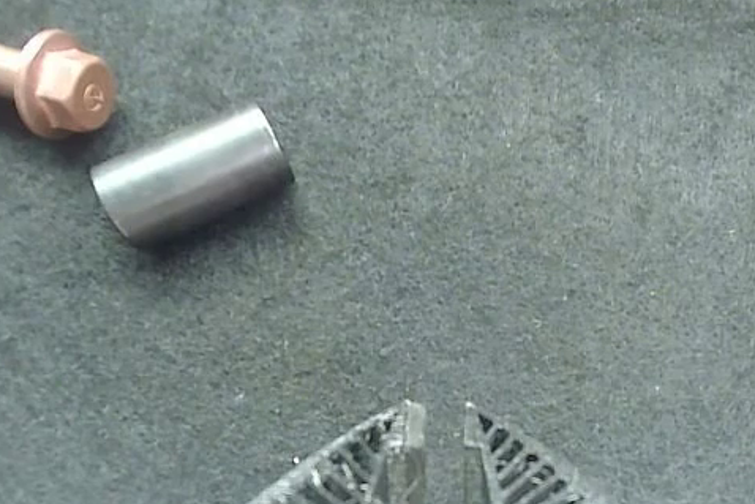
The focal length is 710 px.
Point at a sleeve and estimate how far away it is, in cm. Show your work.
Position in the image: (193, 177)
Edge pixels: (107, 213), (279, 141)
Size in the image = √((279 − 107)² + (213 − 141)²) = 186 px
Real size ≈ 3.6 cm
Distance = focal length × real size / size in the image = 710 × 3.6 / 186 = 13.7 cm
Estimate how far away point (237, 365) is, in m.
0.149
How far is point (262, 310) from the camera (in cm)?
15.2
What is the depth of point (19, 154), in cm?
15.0
